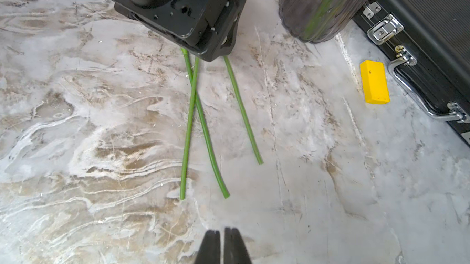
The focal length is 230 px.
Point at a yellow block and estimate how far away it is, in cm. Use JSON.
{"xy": [374, 81], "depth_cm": 33.7}
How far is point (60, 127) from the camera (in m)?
0.245
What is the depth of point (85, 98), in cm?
25.8
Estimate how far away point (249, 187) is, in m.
0.271
